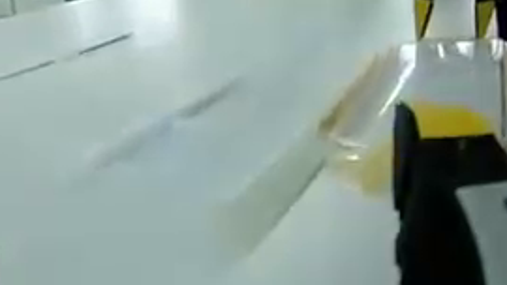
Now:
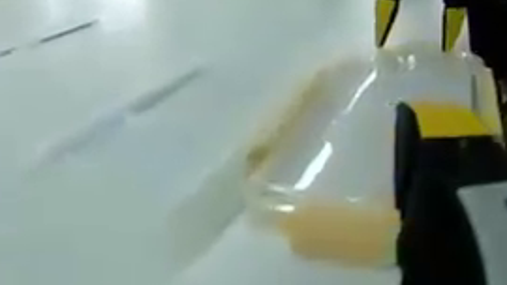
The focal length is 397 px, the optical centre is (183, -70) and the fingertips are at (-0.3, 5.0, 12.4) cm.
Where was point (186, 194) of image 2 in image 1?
[234, 197]
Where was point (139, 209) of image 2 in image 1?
[189, 212]
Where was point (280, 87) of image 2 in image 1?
[320, 93]
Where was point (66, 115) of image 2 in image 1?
[108, 124]
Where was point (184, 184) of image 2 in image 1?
[232, 188]
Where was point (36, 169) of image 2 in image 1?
[82, 176]
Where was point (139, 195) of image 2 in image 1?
[188, 200]
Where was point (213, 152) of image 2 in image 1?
[257, 158]
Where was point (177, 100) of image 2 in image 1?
[221, 108]
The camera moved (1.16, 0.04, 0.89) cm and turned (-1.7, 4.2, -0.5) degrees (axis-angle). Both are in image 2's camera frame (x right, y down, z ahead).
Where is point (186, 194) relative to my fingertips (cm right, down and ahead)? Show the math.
In image 1: (234, 197)
Lens distortion: too large to triangulate
Estimated depth ~ 20.0 cm
Right of the camera ~ 0.2 cm
Down from the camera ~ 15.9 cm
Offset = (right, down, depth) - fingertips = (0.2, 15.9, 20.0) - (-0.3, 5.0, 12.4) = (0.5, 10.9, 7.6) cm
Between the fingers? no
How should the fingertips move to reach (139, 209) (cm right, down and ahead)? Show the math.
In image 1: (189, 212)
Lens distortion: too large to triangulate
Estimated depth ~ 18.8 cm
Right of the camera ~ -2.5 cm
Down from the camera ~ 16.3 cm
Offset = (right, down, depth) - fingertips = (-2.5, 16.3, 18.8) - (-0.3, 5.0, 12.4) = (-2.2, 11.3, 6.4) cm
Between the fingers? no
